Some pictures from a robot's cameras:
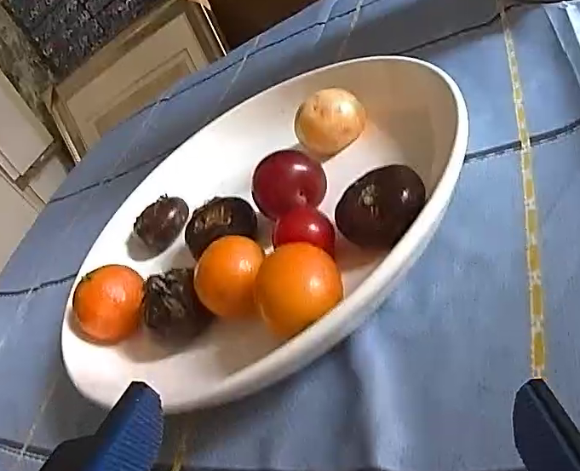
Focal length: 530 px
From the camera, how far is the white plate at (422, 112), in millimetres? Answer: Around 269 millimetres.
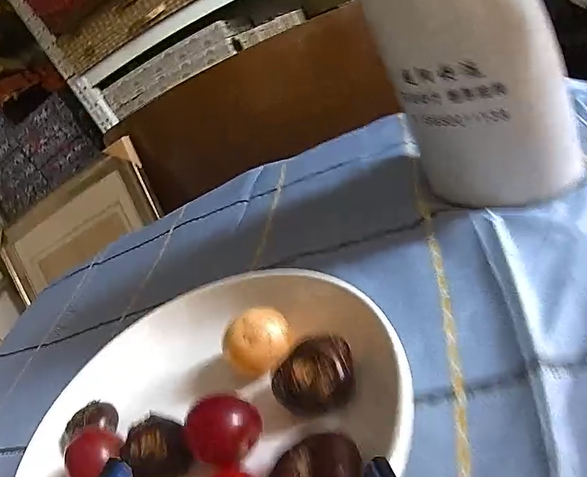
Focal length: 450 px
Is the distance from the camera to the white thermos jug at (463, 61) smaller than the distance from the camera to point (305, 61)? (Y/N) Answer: Y
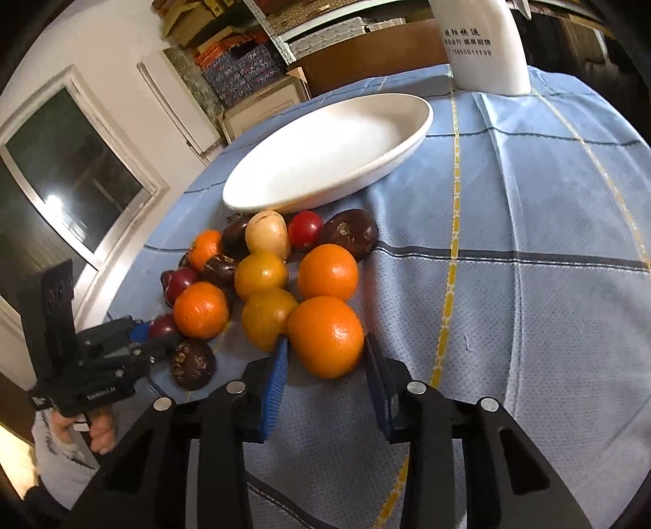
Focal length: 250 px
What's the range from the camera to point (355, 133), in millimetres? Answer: It's roughly 283 millimetres from the lens.
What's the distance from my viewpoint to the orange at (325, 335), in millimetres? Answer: Looks like 108 millimetres.
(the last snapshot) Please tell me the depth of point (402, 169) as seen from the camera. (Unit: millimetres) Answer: Depth: 206 millimetres.
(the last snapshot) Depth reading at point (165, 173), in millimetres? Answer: It's roughly 1125 millimetres from the lens.
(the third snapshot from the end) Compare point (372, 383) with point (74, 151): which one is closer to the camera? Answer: Going with point (372, 383).
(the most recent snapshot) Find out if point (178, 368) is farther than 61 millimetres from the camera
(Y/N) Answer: Y
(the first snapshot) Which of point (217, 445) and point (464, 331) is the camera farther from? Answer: Farther: point (217, 445)
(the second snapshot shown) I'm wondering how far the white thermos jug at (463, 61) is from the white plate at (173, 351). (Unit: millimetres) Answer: roughly 287 millimetres
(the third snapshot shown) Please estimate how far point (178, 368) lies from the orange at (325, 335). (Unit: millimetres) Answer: Somewhere around 123 millimetres.
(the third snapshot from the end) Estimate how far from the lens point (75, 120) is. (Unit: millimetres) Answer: Roughly 1493 millimetres.
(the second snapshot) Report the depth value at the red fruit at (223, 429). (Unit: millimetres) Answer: 196 millimetres or so.
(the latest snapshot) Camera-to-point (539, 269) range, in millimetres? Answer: Depth: 103 millimetres.
